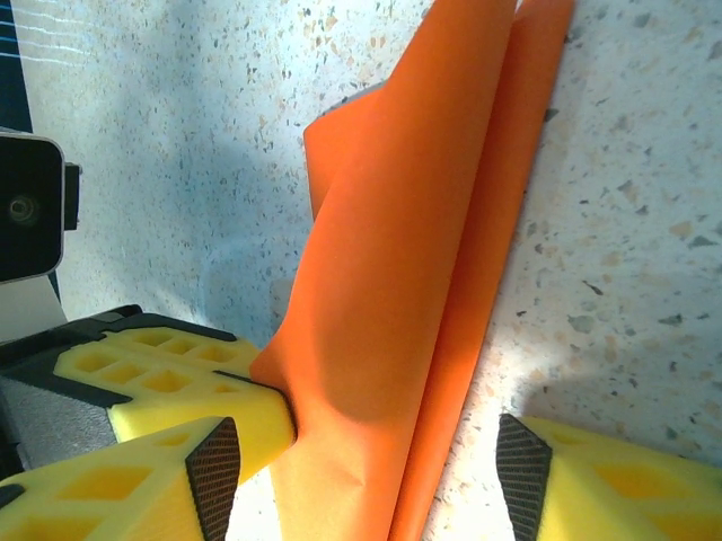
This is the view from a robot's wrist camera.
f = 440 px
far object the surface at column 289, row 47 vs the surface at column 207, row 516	the surface at column 289, row 47
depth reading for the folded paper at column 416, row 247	8.6 cm
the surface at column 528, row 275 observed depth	8.9 cm
